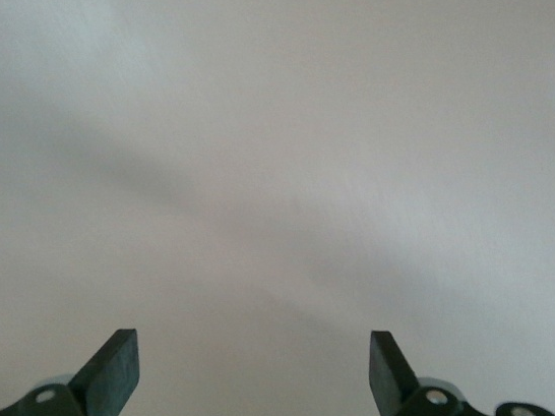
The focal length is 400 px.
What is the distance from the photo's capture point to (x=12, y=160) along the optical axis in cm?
29.6

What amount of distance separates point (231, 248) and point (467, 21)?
26.8 centimetres

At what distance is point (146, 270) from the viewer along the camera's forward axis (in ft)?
1.05

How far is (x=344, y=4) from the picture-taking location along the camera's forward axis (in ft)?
1.00

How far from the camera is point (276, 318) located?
0.34 meters

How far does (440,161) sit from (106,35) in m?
0.28

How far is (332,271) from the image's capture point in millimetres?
340

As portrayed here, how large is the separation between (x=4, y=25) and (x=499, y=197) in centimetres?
41.6

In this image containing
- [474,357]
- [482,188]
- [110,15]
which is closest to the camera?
[110,15]

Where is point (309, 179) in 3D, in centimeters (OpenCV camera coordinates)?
(2.6, -2.3, 32.4)

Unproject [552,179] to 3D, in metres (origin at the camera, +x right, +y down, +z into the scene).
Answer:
(0.246, -0.025, 0.348)

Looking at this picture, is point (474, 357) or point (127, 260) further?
point (474, 357)

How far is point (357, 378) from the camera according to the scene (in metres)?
0.36

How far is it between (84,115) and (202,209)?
113mm

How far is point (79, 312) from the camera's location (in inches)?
12.64

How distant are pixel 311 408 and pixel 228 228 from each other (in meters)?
0.18

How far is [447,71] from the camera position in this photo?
322 millimetres

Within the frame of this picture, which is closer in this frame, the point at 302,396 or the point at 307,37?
the point at 307,37

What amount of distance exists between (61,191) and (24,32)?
4.64 inches

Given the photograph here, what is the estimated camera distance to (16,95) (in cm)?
28.9

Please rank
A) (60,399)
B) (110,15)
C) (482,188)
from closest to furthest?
1. (60,399)
2. (110,15)
3. (482,188)

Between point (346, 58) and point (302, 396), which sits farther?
point (302, 396)

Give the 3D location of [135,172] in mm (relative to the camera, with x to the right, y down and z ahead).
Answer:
(-111, -28, 307)
